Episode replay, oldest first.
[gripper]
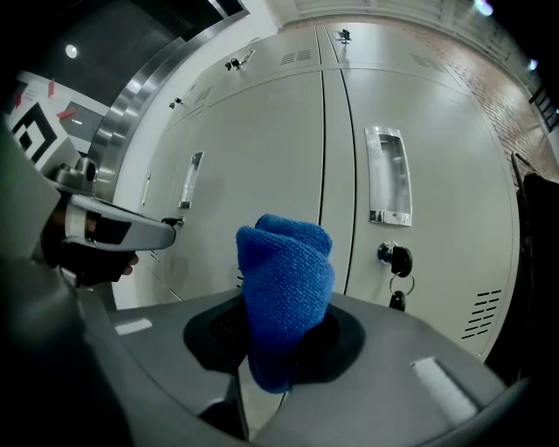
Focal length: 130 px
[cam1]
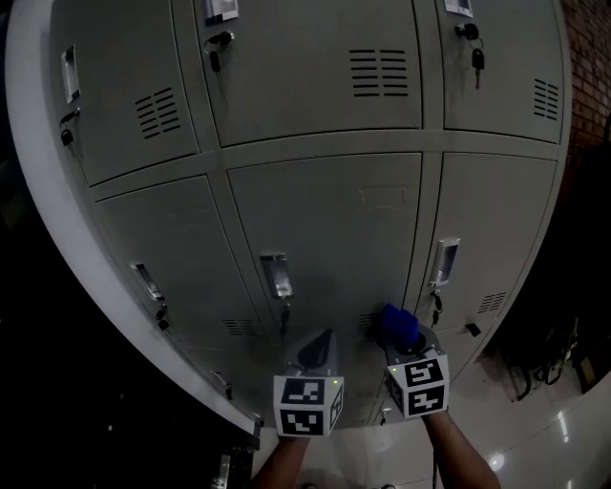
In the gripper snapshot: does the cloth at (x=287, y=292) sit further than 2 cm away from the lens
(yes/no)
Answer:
yes
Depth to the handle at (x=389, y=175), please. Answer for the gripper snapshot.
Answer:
Seen from the camera, the handle at (x=389, y=175) lies at a depth of 10.2 cm.
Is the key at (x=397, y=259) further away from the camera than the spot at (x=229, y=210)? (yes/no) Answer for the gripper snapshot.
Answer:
no
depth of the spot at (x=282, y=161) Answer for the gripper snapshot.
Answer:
Measured from the camera, the spot at (x=282, y=161) is 14.4 cm away.
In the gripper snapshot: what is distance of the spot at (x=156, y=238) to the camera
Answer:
The distance between the lens and the spot at (x=156, y=238) is 10.1 cm.
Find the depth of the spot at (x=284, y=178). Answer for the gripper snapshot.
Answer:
The distance between the camera and the spot at (x=284, y=178) comes out to 14.1 cm.
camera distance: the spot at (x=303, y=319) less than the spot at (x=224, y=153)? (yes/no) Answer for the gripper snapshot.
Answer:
yes
